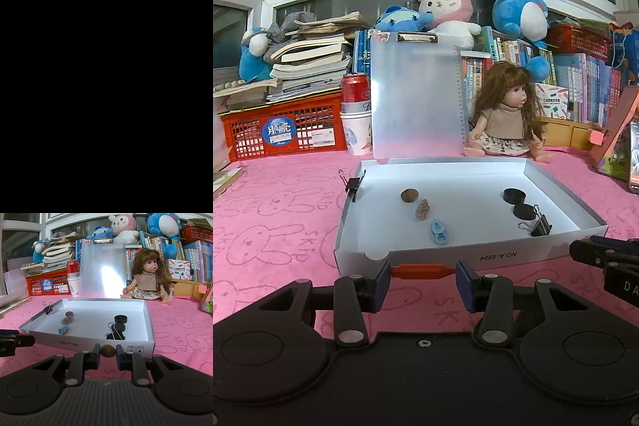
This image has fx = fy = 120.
> If I'm looking through this camera, how far away is the brown nut-like ball near (108, 351) in mm? Just the number.
133
> Estimate the distance between the camera and the point at (184, 233). I need it in mm. Just the number.
467
> Does the point at (37, 295) fall at a range of less than 500 mm from the camera? True or false?
False
> camera to the point at (168, 324) longer than camera to the point at (85, 296)? True or false?
False
> Which is nearest the camera out of the point at (123, 218) and the point at (109, 305)?
point at (109, 305)
> The point at (177, 336) is less than 100 mm from camera, true? True or false?
False
> In three-dimensional space, how far apart are the point at (123, 218) and the brown nut-like ball near (108, 351) in mm? Just the number.
724
